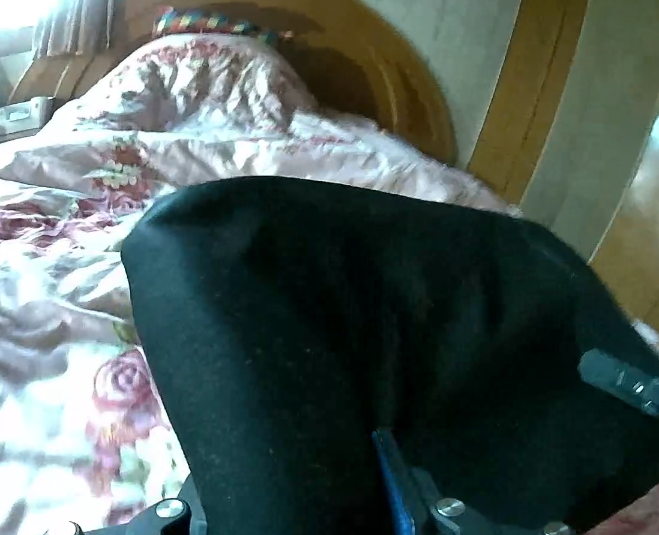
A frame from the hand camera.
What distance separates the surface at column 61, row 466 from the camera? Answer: About 0.149 m
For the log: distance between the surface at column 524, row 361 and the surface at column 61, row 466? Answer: About 0.279 m
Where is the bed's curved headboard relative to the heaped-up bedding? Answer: Behind the heaped-up bedding
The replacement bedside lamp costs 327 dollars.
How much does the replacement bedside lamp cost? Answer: The replacement bedside lamp costs 327 dollars.
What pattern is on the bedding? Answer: The bedding has a floral pattern with pink roses.
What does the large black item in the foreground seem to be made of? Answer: It seems to be made of soft fabric.
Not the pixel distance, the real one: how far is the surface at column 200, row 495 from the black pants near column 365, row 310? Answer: About 0.114 m
